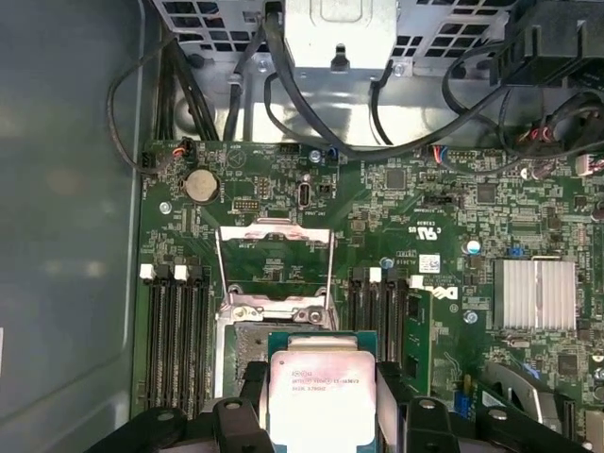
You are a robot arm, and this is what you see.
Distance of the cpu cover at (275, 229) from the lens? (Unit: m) 0.24
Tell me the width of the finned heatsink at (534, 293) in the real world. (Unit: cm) 5
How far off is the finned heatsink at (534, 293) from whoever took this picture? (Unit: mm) 221
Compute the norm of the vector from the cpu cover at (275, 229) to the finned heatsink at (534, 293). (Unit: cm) 16
